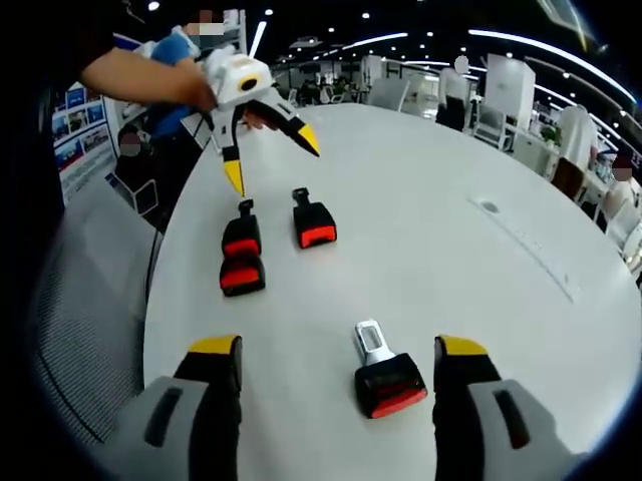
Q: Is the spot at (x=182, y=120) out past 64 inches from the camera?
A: No
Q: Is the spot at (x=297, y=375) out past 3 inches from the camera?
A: Yes
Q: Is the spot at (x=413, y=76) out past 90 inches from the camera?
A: Yes
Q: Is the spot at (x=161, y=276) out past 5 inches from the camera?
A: Yes
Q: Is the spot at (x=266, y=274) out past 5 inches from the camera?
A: Yes
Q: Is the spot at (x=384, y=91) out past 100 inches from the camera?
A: No
